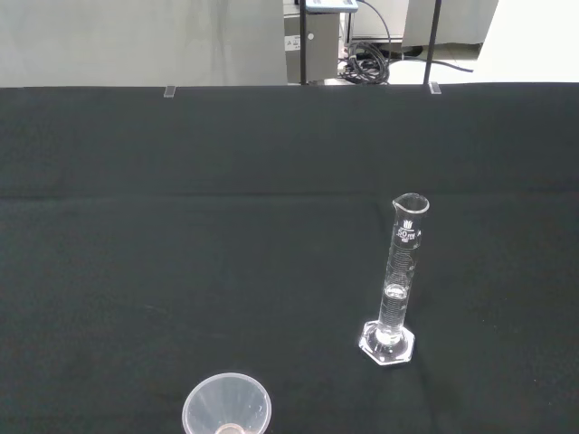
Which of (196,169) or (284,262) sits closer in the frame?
(284,262)

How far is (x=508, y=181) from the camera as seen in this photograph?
0.842 m

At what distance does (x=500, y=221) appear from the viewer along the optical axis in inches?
30.30

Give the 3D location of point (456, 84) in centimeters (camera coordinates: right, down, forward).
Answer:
(32.0, -26.0, 108.1)

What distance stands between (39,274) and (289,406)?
0.357m

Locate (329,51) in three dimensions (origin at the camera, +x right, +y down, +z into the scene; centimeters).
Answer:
(15.7, -69.1, 230.2)

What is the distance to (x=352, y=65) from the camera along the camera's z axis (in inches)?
106.79

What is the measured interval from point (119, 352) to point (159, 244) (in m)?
0.171

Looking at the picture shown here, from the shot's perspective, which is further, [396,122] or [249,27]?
[249,27]

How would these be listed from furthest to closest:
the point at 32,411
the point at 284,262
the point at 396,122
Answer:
the point at 396,122
the point at 284,262
the point at 32,411

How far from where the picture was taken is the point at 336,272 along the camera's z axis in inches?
27.18

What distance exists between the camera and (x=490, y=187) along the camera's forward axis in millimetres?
830

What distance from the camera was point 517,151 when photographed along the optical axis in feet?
2.970

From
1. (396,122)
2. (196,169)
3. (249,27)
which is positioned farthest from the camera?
(249,27)

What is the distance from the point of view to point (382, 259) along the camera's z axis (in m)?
0.709

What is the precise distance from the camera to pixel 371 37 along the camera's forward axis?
2721 millimetres

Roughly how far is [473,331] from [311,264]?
206mm

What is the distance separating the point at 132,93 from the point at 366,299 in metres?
0.640

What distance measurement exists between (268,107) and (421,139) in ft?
0.922

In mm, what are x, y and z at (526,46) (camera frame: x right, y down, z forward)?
(784, -573, 1862)

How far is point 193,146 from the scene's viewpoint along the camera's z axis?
90.6 centimetres

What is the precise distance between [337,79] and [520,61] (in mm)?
911

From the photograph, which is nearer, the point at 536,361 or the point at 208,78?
the point at 536,361
